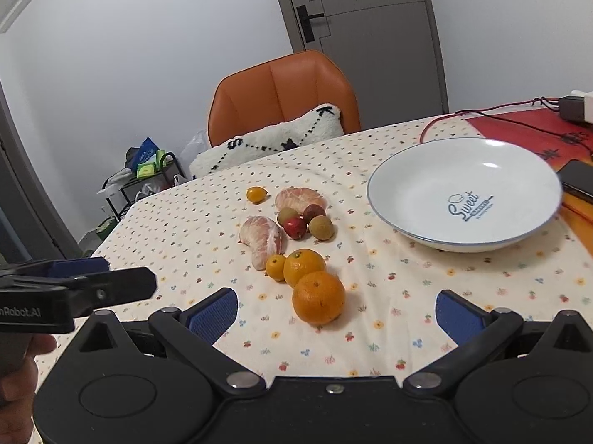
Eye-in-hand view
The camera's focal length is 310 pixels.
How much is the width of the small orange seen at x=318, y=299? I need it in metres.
The width across the small orange seen at x=318, y=299 works out to 0.041 m.
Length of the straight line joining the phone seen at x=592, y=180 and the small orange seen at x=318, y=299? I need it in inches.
As the crow flies, the phone seen at x=592, y=180 to the small orange seen at x=318, y=299 is 13.7 in.
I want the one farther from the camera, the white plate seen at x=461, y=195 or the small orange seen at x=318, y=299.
Between the white plate seen at x=461, y=195 and the small orange seen at x=318, y=299, the object deeper in the scene is the white plate.
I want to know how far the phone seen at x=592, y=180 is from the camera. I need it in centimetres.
Along the camera's viewing axis, the phone seen at x=592, y=180 is 28.0 cm out.
